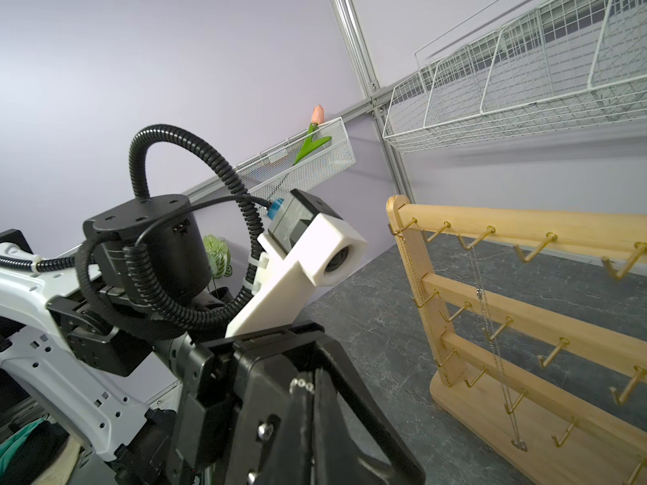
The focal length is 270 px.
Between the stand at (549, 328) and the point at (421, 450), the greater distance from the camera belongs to the point at (421, 450).
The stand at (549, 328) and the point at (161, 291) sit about 28.7 centimetres from each other.
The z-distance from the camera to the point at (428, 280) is 32.2 centimetres.
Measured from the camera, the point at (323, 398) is 8.0 centimetres away.
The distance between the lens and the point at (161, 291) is 14.5 centimetres.
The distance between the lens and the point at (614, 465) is 27.6 centimetres.
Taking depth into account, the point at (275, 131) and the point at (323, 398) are 68.9 centimetres apart.
